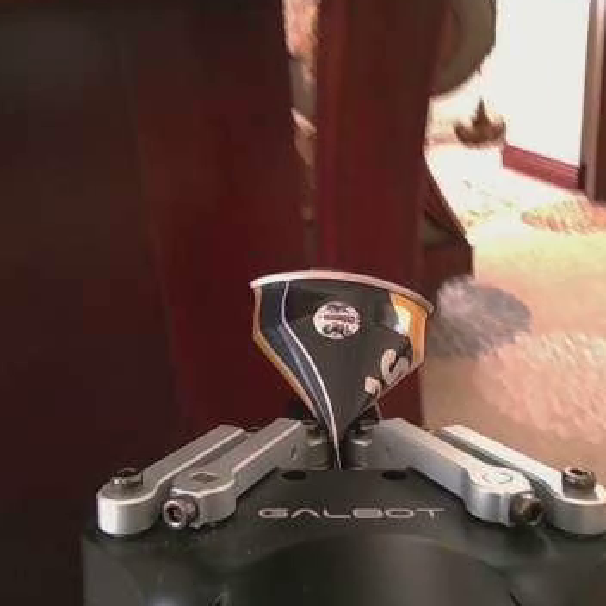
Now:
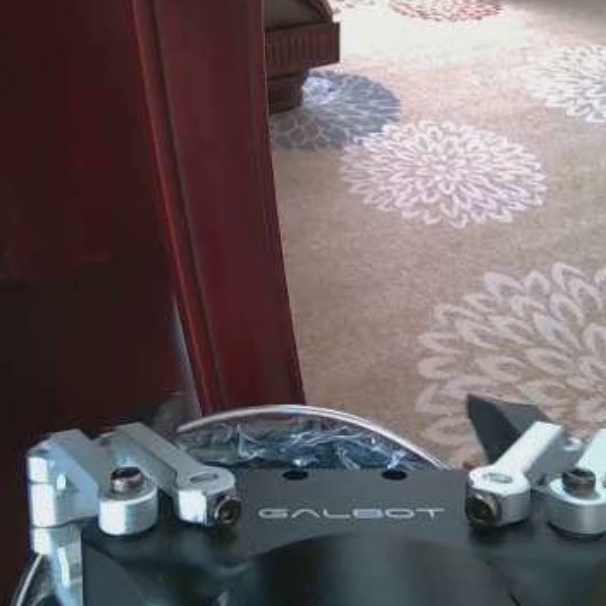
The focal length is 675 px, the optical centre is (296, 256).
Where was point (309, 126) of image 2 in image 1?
[446, 335]
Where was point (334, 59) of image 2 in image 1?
[469, 274]
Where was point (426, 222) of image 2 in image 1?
[561, 436]
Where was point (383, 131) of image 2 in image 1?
[516, 342]
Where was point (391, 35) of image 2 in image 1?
[523, 247]
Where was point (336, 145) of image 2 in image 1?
[472, 355]
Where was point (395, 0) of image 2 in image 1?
[525, 213]
